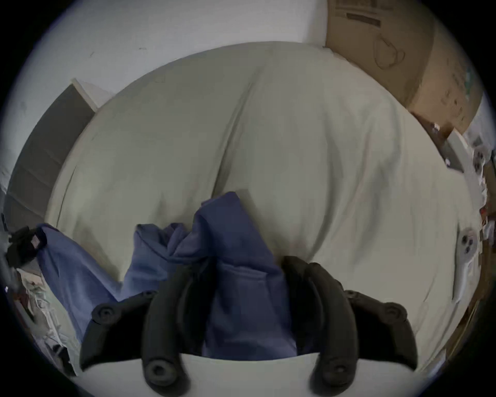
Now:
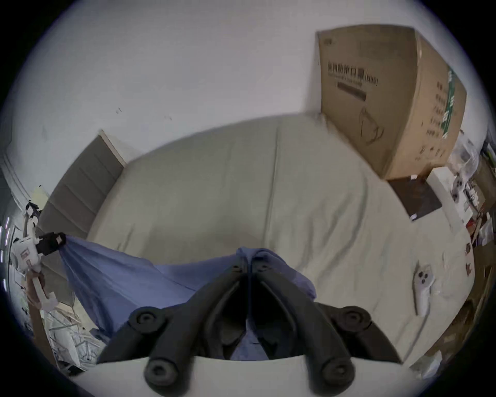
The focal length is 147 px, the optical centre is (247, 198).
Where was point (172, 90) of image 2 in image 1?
[150, 20]
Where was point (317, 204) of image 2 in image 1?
[330, 96]
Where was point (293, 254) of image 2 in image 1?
[294, 155]
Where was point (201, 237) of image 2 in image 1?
[132, 144]
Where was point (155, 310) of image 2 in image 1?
on the gripper
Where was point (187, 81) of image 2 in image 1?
out of view
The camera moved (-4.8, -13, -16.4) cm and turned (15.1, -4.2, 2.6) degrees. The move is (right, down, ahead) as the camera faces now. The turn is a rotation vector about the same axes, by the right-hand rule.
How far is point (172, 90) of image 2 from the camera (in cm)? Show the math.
Match in image 1: (150, 20)
Lens distortion: too large to triangulate
Estimated depth ≈ 59.9 cm
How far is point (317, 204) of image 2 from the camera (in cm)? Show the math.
Match in image 1: (330, 96)
Lens distortion: too large to triangulate
Estimated depth ≈ 35.6 cm
